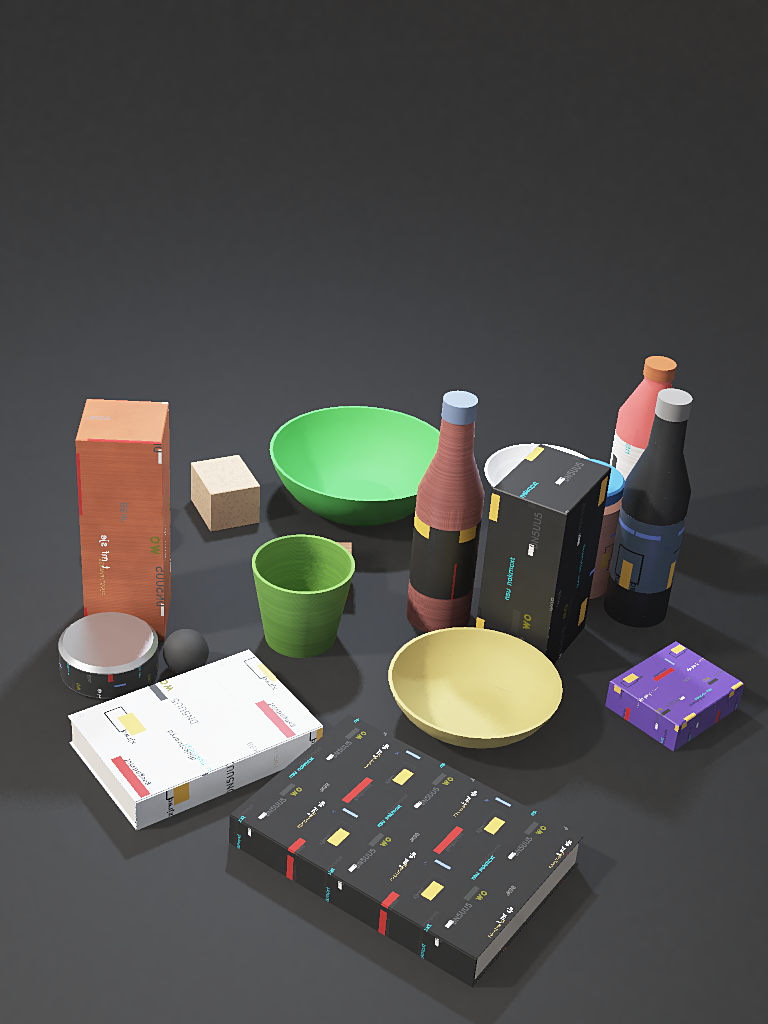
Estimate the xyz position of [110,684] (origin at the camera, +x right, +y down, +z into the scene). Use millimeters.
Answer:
(-231, 146, 1299)

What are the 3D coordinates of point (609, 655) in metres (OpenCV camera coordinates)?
(0.207, 0.131, 1.409)

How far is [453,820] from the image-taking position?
3.856ft

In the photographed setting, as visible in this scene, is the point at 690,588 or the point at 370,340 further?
the point at 370,340

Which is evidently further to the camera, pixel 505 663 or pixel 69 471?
pixel 69 471

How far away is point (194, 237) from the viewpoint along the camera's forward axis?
215.0 centimetres

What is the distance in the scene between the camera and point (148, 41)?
291.6 centimetres

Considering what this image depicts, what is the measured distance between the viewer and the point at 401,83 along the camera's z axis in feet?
9.186

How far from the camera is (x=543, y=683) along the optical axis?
132.8 cm

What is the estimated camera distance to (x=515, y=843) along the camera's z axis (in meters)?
1.159

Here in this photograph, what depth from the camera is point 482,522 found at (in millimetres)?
1583

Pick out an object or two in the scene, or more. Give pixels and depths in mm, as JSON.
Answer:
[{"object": "bottle", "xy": [447, 524], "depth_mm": 1353}, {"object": "can", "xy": [108, 655], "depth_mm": 1306}]

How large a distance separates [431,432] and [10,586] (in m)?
0.462

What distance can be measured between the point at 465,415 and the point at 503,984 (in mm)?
474

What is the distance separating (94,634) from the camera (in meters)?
1.329

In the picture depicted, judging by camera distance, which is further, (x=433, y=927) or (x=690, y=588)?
(x=690, y=588)

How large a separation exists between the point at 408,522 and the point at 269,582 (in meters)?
0.227

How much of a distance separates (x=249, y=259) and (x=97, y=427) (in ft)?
2.824
